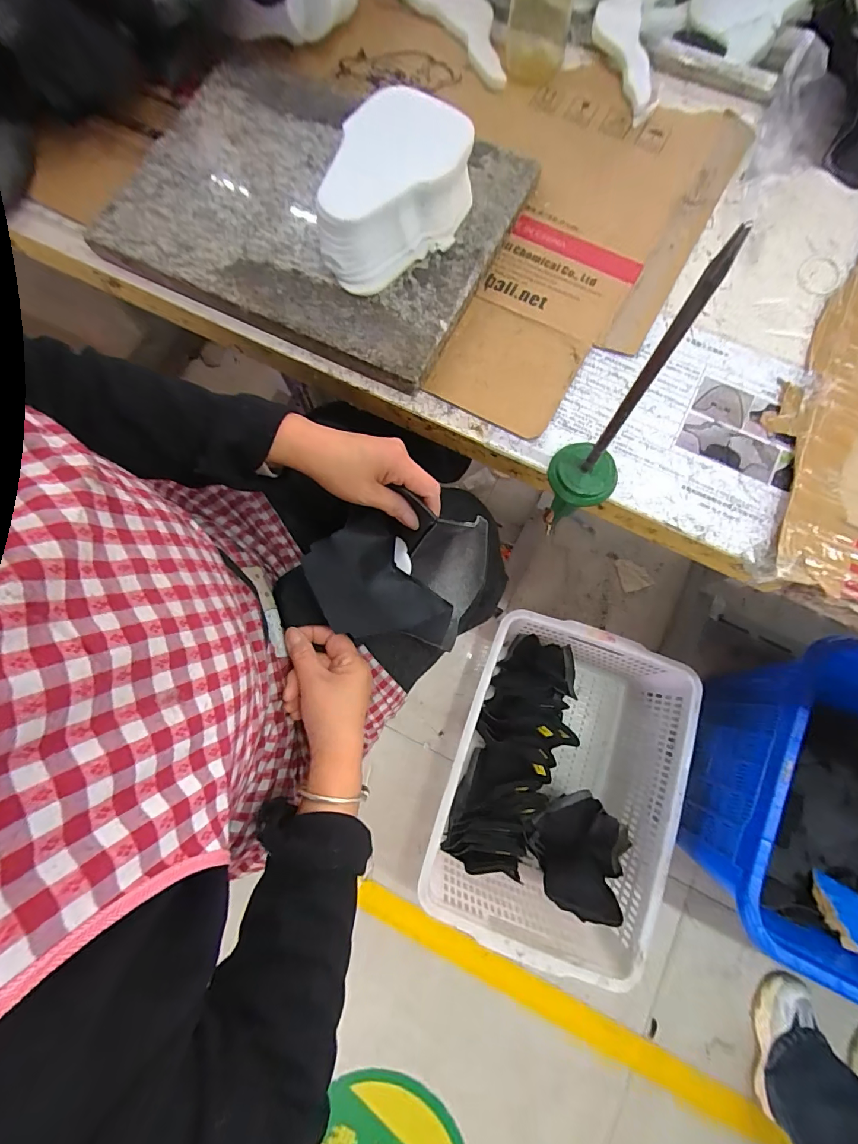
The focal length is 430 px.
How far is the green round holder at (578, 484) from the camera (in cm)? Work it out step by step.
Edges: (608, 451), (550, 527)
True span ≈ 9.2 cm
Apparent span = √((608 - 550)² + (527 - 451)²) = 96 px
Depth = focal length · true span / apparent span = 430 · 9.2 / 96 = 41.2 cm
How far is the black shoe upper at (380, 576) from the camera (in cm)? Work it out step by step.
Edges: (276, 582), (485, 581)
True span ≈ 20.5 cm
Apparent span = √((485 - 276)² + (582 - 581)²) = 209 px
Depth = focal length · true span / apparent span = 430 · 20.5 / 209 = 42.2 cm
